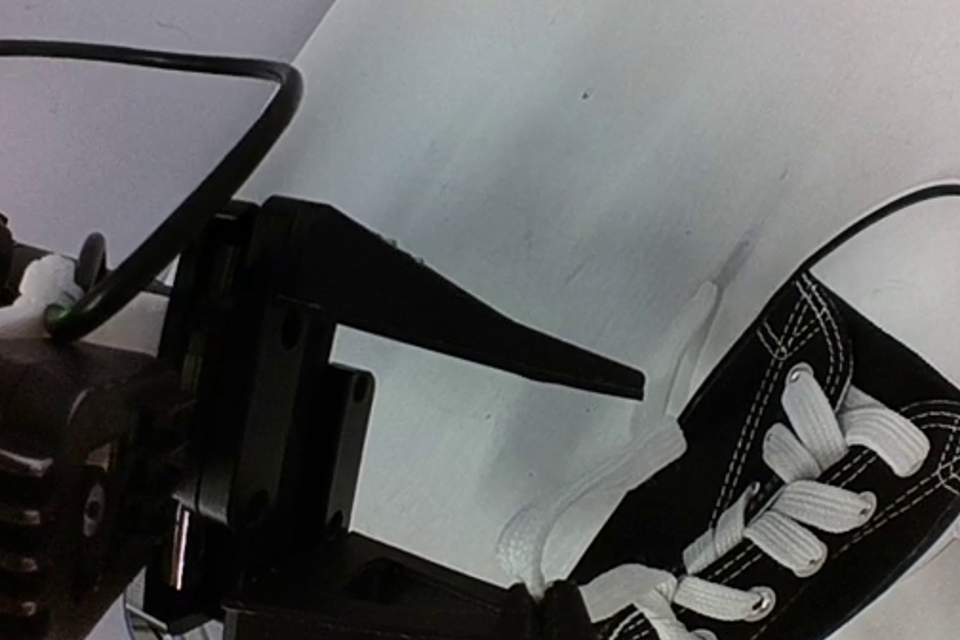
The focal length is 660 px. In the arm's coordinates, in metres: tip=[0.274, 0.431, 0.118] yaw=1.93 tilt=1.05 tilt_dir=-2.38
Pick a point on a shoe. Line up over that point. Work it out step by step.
Shoe: pixel (861, 425)
Going straight down, the gripper lands at: (694, 587)
Offset right in the picture ≈ 0.041 m
Offset up in the picture ≈ 0.033 m
Picture right, in the arm's axes = (cos(yaw), sin(yaw)) = (cos(1.93), sin(1.93)) = (-0.352, 0.936)
Picture up, in the arm's axes = (-sin(yaw), cos(yaw)) = (-0.936, -0.352)
Move = offset right × picture right + offset up × picture up = 0.041 × (-0.352, 0.936) + 0.033 × (-0.936, -0.352) = (-0.045, 0.027) m
New position = tip + move = (0.274, 0.431) + (-0.045, 0.027) = (0.229, 0.458) m
Distance to move = √((-0.045)² + 0.027²) = 0.052 m
Lined up before moving (within 0.02 m)? 0.052 ≥ 0.02, so no
